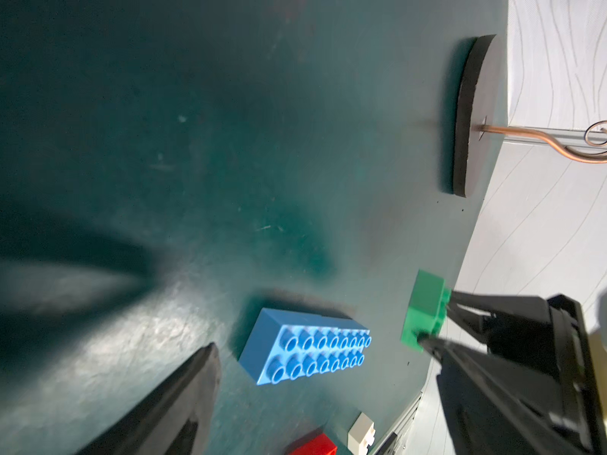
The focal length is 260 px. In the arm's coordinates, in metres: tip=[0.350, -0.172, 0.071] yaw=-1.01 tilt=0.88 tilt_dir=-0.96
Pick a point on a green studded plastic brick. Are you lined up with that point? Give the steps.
Green studded plastic brick: at (429, 297)
Where the gripper would land if lowered straight down: (241, 295)
Error right in the picture ≈ 0.097 m
Error up in the picture ≈ -0.030 m
Picture right, in the arm's axes = (cos(yaw), sin(yaw)) = (cos(-1.01), sin(-1.01)) = (0.532, -0.847)
Picture up, in the arm's axes = (-sin(yaw), cos(yaw)) = (0.847, 0.532)
Move = error right × picture right + error up × picture up = 0.097 × (0.532, -0.847) + (-0.030) × (0.847, 0.532) = (0.026, -0.098) m
New position = tip + move = (0.350, -0.172) + (0.026, -0.098) = (0.376, -0.270) m
Length of the move = √(0.026² + (-0.098)²) = 0.101 m
Lined up (within 0.02 m)? 0.101 ≥ 0.02, so no
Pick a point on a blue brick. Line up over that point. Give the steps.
Blue brick: at (297, 345)
Where the gripper would land if lowered straight down: (241, 295)
Error right in the picture ≈ 0.018 m
Error up in the picture ≈ -0.035 m
Picture right, in the arm's axes = (cos(yaw), sin(yaw)) = (cos(-1.01), sin(-1.01)) = (0.532, -0.847)
Picture up, in the arm's axes = (-sin(yaw), cos(yaw)) = (0.847, 0.532)
Move = error right × picture right + error up × picture up = 0.018 × (0.532, -0.847) + (-0.035) × (0.847, 0.532) = (-0.020, -0.034) m
New position = tip + move = (0.350, -0.172) + (-0.020, -0.034) = (0.330, -0.206) m
Length of the move = √((-0.020)² + (-0.034)²) = 0.039 m
Lined up already (within 0.02 m)? 0.039 ≥ 0.02, so no
